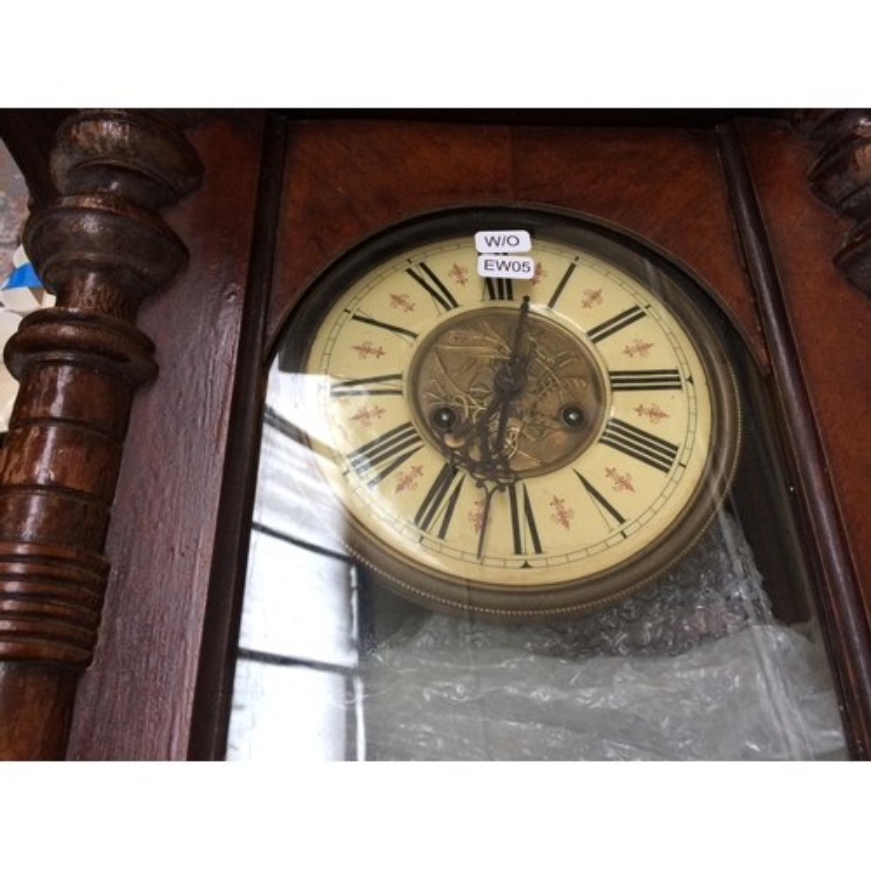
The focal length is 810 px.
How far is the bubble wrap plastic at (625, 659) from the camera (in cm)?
28.2
